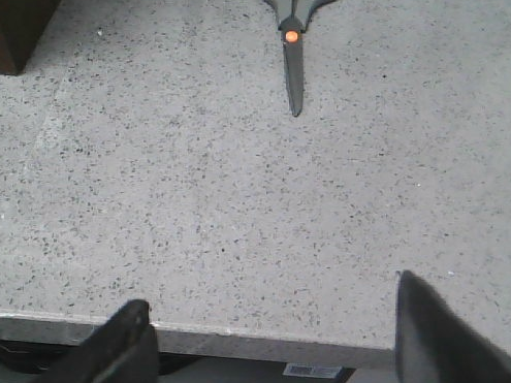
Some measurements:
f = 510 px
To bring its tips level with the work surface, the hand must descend 15 centimeters.
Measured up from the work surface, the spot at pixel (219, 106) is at 0 centimeters.
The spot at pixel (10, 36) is 3 centimeters above the work surface.
